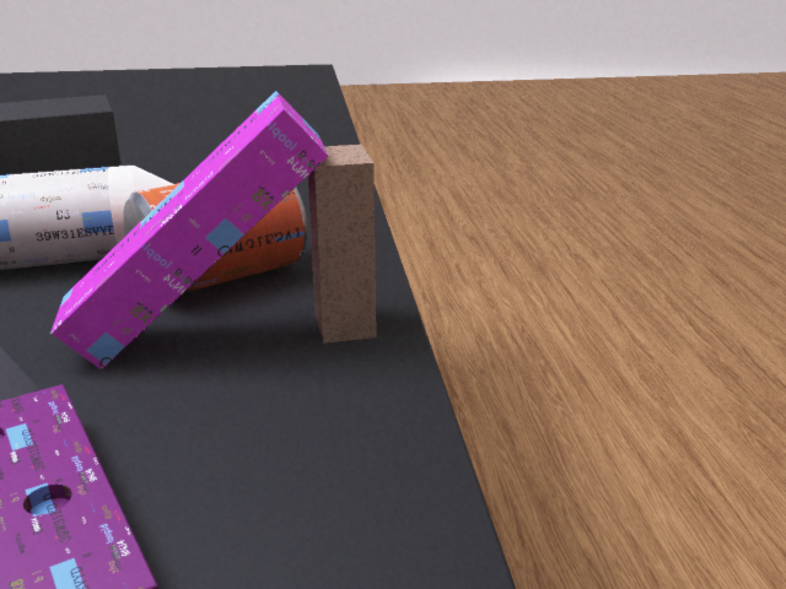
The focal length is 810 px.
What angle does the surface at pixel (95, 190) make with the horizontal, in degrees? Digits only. 41
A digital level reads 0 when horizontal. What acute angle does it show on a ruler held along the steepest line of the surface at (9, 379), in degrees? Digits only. 25
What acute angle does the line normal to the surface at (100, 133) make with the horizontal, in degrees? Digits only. 0
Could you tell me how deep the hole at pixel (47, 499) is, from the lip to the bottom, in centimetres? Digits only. 0.7
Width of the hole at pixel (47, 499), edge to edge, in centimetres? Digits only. 1.9
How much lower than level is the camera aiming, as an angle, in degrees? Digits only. 26
